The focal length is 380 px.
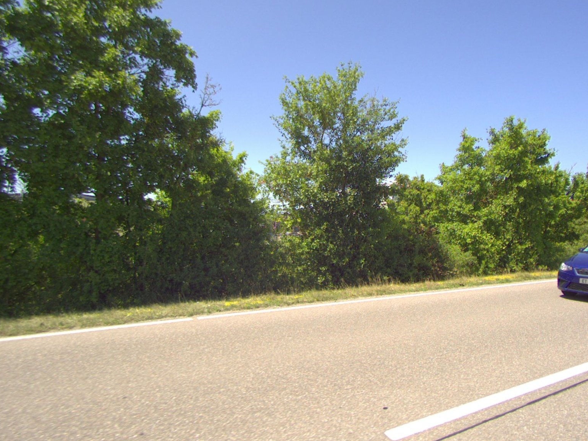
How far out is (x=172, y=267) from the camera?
8391mm

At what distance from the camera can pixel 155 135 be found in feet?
27.0

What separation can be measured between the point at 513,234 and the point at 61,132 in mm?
15208

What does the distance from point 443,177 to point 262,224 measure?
9.67 metres

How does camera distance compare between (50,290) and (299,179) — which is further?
(299,179)

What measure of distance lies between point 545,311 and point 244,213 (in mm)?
6594

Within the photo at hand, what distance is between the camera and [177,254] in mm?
8339

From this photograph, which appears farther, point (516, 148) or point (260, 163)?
point (516, 148)

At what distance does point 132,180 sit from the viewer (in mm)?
8238

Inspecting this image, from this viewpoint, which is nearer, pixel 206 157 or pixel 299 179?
pixel 206 157

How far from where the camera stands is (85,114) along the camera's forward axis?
22.8ft

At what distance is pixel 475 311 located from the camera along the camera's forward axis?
6630 mm

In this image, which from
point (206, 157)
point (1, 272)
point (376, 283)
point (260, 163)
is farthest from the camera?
point (260, 163)

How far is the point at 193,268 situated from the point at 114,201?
2.15m

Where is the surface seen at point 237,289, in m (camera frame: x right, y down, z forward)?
(-1.37, 1.61, 9.09)

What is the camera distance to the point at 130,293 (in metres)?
7.99

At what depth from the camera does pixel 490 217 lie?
47.8ft

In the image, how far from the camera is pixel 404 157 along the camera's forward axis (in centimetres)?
1171

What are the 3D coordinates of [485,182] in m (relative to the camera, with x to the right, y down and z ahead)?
(7.70, -1.48, 15.45)

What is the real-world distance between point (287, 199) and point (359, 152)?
2.45 meters

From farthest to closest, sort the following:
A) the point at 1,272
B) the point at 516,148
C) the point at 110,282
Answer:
the point at 516,148 → the point at 110,282 → the point at 1,272

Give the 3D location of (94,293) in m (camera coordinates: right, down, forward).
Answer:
(-4.00, 1.41, 7.45)

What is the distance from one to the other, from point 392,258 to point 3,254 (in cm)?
974
